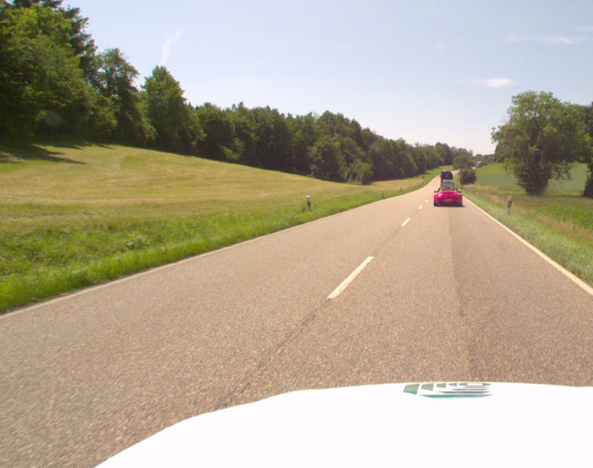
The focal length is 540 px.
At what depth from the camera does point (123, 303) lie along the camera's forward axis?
784cm

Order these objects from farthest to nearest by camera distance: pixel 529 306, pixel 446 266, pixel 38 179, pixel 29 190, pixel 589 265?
pixel 38 179
pixel 29 190
pixel 446 266
pixel 589 265
pixel 529 306

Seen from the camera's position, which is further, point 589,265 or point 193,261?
point 193,261

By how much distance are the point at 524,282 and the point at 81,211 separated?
38.8 ft

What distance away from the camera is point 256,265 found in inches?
420

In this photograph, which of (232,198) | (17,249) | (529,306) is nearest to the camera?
(529,306)

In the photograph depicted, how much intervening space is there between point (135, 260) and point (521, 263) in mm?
7007

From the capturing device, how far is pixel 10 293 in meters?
8.33

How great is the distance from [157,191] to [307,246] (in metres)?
17.0

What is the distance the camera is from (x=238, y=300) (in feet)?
24.6

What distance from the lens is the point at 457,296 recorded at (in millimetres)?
7013

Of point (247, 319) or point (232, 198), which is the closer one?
point (247, 319)

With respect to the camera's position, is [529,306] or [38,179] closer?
[529,306]

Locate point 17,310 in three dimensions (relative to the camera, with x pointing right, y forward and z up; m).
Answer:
(-3.14, 7.72, -0.86)

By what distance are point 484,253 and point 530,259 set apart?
1.27m

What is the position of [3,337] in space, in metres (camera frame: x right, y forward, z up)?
(-2.74, 6.44, -0.97)

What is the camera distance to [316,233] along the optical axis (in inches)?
652

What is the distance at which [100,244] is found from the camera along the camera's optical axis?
1317 centimetres

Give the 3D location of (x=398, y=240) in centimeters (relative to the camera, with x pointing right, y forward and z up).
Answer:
(280, 1421, -19)

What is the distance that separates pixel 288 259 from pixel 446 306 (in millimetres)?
5328

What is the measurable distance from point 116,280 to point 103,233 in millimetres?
4351

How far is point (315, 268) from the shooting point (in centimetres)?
1004

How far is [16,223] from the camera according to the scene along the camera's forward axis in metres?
12.6
